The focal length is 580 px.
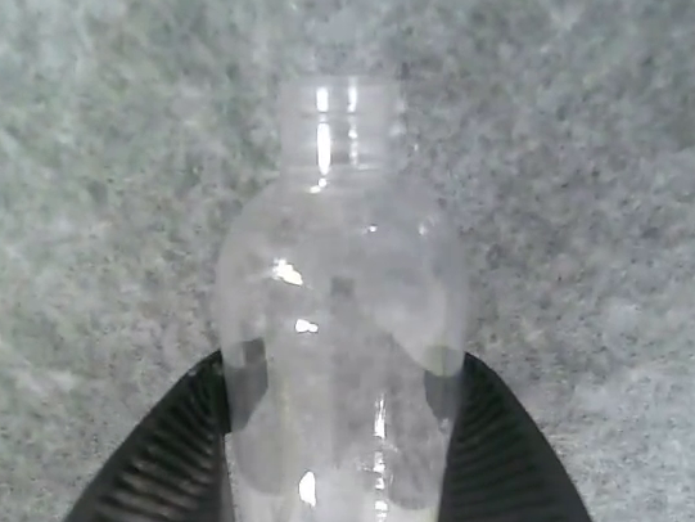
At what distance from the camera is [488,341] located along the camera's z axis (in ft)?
0.458

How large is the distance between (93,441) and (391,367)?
0.084 metres

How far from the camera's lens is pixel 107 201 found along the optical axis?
0.422ft

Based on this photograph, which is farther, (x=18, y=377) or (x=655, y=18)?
(x=18, y=377)

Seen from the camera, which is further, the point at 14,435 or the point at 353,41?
the point at 14,435

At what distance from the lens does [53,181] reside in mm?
127

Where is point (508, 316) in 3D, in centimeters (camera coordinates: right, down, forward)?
(3.8, 1.3, 13.7)

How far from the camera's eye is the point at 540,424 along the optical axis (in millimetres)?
149

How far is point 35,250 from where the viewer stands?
5.26 inches

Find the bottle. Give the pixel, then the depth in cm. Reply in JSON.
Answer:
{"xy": [342, 332], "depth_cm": 12.5}

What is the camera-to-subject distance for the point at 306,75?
117 mm

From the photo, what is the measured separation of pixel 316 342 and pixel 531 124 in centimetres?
6.5

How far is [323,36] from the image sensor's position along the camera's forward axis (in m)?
0.114

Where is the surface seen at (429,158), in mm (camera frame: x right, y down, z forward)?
(17, -22, 122)

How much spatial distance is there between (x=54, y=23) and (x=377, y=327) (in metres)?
0.087

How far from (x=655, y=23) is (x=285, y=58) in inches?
2.85

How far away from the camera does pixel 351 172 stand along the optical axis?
0.116 metres

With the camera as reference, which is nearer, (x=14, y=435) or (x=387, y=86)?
(x=387, y=86)
